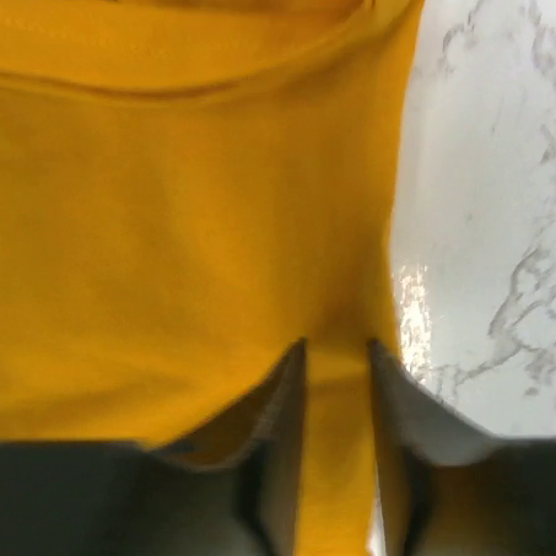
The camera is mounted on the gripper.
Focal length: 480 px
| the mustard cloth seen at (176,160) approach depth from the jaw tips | 4.3 centimeters |
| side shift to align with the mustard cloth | 4.9 centimeters to the left |
